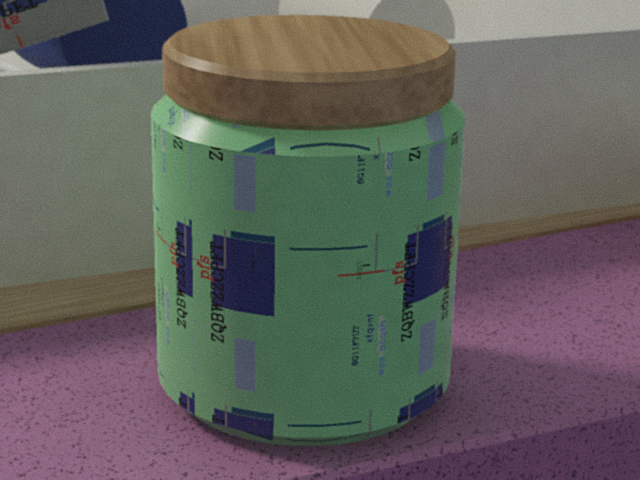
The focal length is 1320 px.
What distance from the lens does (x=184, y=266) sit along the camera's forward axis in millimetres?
354

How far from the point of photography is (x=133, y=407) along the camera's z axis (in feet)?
1.255

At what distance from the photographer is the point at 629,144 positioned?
1.799ft

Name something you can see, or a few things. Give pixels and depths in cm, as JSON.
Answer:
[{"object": "jar", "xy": [306, 225], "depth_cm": 33.4}]

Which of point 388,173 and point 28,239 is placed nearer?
point 388,173

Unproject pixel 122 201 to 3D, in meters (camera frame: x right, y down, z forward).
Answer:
(-0.070, -0.014, 0.467)

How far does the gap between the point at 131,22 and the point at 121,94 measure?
0.193 m

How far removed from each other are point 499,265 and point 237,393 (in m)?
0.169

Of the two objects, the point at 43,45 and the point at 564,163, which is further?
the point at 43,45

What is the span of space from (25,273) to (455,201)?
0.174 meters

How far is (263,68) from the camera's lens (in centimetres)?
32.9

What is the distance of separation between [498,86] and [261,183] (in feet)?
0.675

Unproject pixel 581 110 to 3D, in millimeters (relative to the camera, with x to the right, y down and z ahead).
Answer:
(106, -52, 533)

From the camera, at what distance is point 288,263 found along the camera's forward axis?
33.8 cm

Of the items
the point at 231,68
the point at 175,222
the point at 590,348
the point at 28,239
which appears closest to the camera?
the point at 231,68

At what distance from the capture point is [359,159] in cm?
33.0

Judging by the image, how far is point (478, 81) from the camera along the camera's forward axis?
1.671 ft

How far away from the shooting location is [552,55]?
51.9 centimetres
